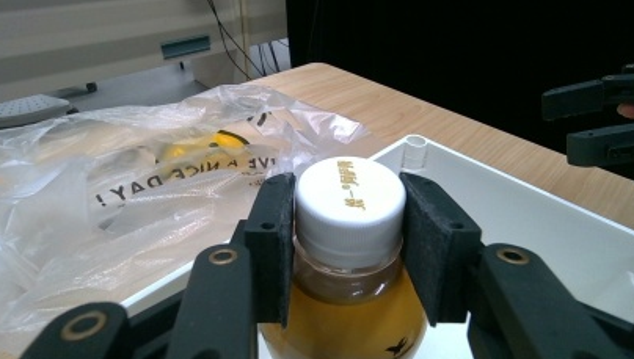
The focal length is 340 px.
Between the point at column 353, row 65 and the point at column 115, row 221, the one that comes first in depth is the point at column 115, row 221.
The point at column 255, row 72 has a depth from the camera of 173 centimeters.
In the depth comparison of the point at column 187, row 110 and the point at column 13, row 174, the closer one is the point at column 13, row 174.
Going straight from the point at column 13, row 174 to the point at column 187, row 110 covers 14 centimeters.
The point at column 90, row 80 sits 123 centimeters from the camera.
